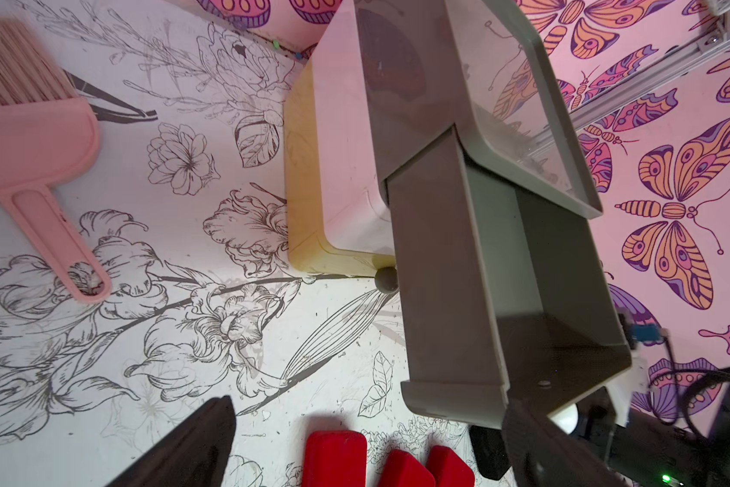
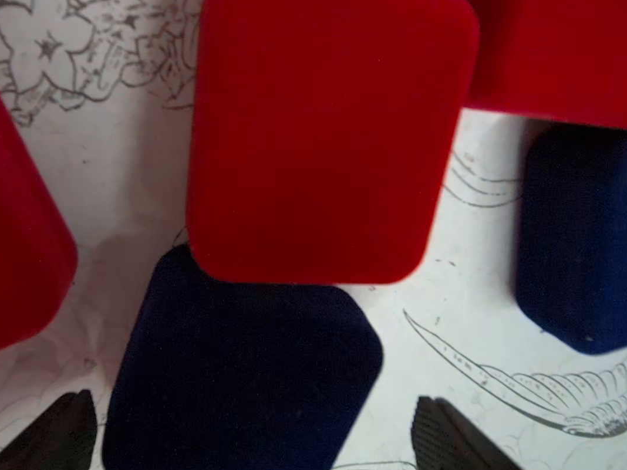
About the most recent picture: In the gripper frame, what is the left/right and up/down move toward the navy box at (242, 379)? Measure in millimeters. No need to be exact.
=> Shift 4 millimetres left and 14 millimetres up.
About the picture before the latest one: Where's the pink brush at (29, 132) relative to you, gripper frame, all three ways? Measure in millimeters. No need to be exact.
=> About 231 millimetres left, 67 millimetres up and 147 millimetres forward.
